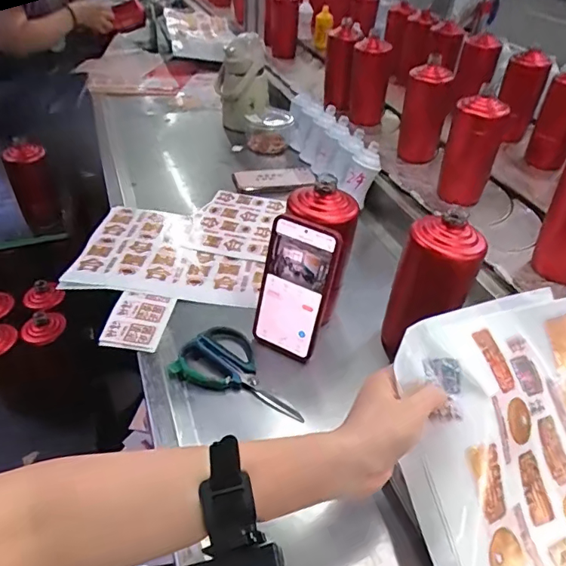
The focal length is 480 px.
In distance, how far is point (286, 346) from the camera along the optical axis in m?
0.59

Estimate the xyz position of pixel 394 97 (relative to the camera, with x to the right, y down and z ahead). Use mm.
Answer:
(339, -563, 1460)

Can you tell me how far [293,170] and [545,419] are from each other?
712 millimetres

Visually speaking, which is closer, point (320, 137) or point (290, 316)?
point (290, 316)

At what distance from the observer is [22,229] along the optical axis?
1123 mm

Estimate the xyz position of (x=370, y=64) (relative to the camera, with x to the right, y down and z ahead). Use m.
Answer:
(0.207, -0.514, 1.129)

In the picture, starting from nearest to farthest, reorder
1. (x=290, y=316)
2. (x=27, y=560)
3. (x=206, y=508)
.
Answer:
(x=27, y=560) < (x=206, y=508) < (x=290, y=316)

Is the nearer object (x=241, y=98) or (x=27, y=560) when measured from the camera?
(x=27, y=560)

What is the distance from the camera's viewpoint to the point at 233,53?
3.705 ft

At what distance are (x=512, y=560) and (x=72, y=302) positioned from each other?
2.764 feet

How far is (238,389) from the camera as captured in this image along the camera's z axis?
54.6 centimetres

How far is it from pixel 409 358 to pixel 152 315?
338 millimetres

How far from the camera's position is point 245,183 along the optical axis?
945mm

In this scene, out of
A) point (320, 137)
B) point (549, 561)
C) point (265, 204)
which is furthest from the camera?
point (320, 137)

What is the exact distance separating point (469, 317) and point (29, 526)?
397mm

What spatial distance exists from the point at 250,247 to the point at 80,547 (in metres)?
0.53

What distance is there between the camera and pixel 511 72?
3.449 ft

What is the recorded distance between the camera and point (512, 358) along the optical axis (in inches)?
18.73

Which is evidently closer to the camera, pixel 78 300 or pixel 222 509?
pixel 222 509

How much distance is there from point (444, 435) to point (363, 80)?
949 mm

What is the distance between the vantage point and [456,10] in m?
1.52

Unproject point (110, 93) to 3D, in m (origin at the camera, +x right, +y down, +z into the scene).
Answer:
(-0.492, -0.541, 1.369)

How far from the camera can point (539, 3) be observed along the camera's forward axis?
4.516 feet
